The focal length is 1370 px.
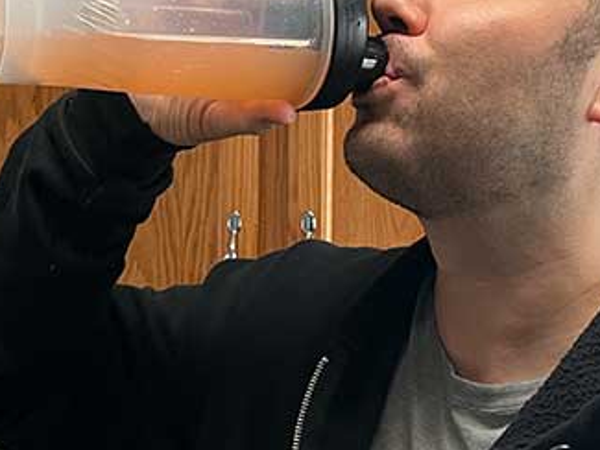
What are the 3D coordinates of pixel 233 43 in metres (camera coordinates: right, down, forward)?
(-0.05, -0.12, 0.94)

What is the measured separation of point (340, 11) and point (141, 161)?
0.22 meters

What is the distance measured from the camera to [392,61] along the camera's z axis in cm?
97

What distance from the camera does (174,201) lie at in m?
1.76

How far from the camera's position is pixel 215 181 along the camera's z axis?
1744mm

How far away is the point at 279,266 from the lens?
1.24 m

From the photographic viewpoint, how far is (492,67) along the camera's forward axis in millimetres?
963

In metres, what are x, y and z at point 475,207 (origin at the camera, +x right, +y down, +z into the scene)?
(0.13, -0.01, 0.98)

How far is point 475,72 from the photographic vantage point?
96cm

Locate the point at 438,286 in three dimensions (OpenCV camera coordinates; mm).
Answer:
(111, 49, 1094)

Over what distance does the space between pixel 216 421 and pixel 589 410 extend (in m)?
0.37

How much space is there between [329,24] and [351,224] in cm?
80

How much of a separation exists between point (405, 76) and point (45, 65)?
0.25 metres

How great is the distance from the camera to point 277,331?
1165 mm

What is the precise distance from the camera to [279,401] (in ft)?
3.67

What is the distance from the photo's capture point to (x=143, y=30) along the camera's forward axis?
920mm
